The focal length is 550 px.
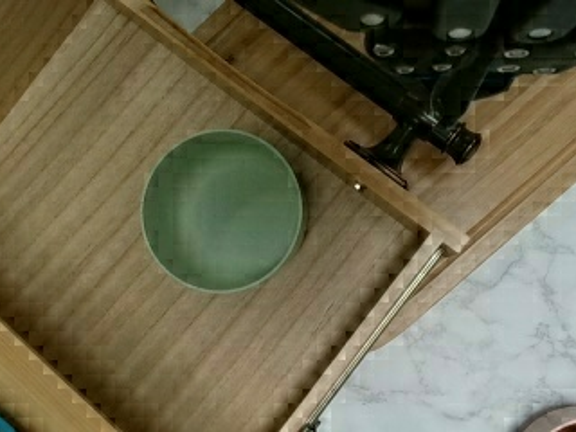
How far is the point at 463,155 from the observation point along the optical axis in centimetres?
34.9

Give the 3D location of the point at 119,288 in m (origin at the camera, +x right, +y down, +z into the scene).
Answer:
(-0.130, 0.057, 0.445)

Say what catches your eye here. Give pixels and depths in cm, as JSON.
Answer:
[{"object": "handle", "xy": [366, 76], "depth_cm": 36.3}, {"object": "drawer floor", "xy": [58, 224], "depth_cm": 45.8}, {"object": "bowl", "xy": [220, 211], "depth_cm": 42.5}]

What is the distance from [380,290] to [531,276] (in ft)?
0.397

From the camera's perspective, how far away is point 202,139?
1.288ft

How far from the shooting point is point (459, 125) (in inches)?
13.78

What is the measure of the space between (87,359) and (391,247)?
0.249 metres

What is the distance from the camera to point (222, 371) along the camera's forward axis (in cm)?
42.6

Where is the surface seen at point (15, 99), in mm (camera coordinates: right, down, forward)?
(-218, -93, 465)

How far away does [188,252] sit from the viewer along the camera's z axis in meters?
0.421

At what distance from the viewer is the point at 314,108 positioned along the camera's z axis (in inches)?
17.31

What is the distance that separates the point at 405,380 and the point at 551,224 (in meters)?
0.166

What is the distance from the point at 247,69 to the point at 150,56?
78mm

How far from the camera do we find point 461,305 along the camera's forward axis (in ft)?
1.398

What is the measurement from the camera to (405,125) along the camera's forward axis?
13.97 inches
